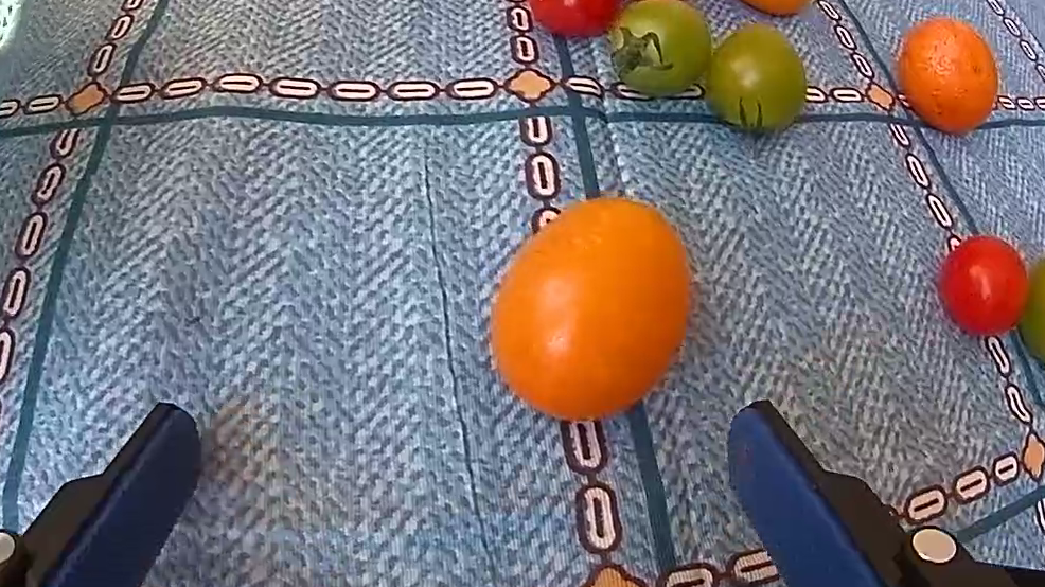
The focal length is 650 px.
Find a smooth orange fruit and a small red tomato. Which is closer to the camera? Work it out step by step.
Smooth orange fruit: at (591, 300), depth ≈ 10.5 cm
Small red tomato: at (986, 281), depth ≈ 12.5 cm
Comparison: 10.5 < 12.5
Closer: smooth orange fruit
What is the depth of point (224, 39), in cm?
17.8
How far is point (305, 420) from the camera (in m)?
0.120
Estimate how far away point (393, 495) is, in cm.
11.3
